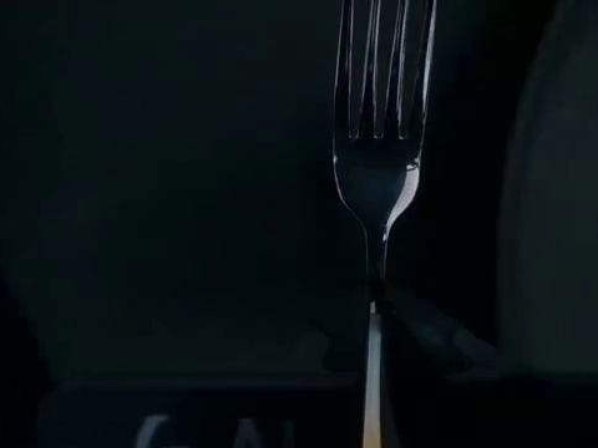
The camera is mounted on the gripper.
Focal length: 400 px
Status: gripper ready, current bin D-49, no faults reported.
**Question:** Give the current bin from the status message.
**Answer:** Bin D-49

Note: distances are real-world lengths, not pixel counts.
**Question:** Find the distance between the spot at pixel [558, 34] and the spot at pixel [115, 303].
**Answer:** 15.5 cm

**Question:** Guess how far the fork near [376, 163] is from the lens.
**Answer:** 10.6 cm

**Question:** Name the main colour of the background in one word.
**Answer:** Black

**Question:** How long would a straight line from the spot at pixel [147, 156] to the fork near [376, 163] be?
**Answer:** 6.2 cm

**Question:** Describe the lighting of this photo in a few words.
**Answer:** Very dark and dim

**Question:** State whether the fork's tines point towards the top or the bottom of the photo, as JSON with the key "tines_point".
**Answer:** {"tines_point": "top"}

